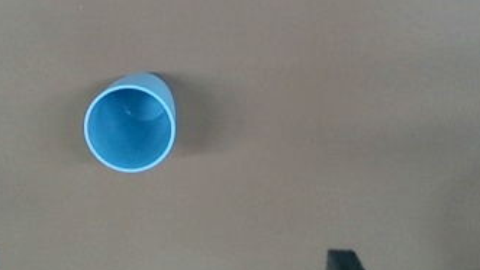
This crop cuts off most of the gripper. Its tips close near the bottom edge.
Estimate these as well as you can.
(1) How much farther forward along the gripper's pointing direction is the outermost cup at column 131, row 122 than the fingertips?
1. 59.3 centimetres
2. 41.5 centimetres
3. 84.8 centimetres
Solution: 2. 41.5 centimetres
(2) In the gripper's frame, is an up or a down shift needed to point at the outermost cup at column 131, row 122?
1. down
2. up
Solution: 1. down
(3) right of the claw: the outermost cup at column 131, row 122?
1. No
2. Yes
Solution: 1. No
